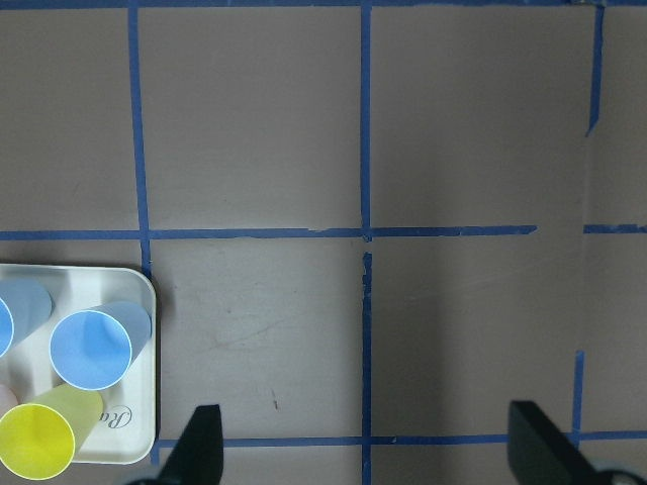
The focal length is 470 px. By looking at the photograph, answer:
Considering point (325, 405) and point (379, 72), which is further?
point (325, 405)

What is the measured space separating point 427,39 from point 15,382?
0.581 metres

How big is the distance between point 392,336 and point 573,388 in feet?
0.707

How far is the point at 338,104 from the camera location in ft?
1.612

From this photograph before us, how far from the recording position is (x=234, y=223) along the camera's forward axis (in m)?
0.504

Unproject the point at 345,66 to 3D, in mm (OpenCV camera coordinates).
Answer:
(20, -185, 487)

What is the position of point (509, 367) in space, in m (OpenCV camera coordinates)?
(0.205, 0.138, 0.526)

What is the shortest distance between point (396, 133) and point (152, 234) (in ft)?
0.927

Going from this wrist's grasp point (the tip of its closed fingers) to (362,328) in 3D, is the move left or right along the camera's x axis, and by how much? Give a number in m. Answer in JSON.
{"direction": "right", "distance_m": 0.027}

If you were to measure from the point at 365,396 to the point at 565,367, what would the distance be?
0.228 metres

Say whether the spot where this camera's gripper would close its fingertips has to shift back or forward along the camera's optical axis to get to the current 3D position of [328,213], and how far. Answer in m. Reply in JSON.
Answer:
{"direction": "forward", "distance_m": 0.344}

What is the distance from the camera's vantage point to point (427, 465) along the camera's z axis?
53.8 cm

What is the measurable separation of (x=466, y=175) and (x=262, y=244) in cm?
23.1

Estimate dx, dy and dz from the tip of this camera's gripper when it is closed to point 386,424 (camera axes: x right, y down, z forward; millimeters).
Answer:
(56, 147, 371)

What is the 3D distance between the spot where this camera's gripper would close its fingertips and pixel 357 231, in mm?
354

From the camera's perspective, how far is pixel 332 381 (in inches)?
20.66

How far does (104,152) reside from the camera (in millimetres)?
493

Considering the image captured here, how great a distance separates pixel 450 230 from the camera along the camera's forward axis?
50.8 centimetres

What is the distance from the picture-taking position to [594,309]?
1.707 ft

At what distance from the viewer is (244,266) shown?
509mm

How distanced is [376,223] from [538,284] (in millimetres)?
191

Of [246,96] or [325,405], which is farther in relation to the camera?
[325,405]

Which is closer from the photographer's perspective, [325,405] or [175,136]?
[175,136]

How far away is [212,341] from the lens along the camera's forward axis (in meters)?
0.518

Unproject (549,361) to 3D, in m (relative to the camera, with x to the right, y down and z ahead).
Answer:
(0.250, 0.131, 0.526)
